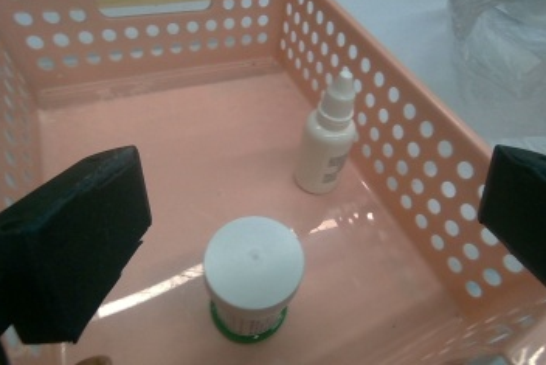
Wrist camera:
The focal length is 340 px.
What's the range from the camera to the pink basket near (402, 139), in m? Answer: Roughly 0.199 m.
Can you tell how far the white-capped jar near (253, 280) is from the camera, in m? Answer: It's about 0.130 m away.
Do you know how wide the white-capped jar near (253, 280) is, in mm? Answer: Something like 38 mm.
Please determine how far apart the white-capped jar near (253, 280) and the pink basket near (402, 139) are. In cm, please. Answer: Just about 12.2 cm.
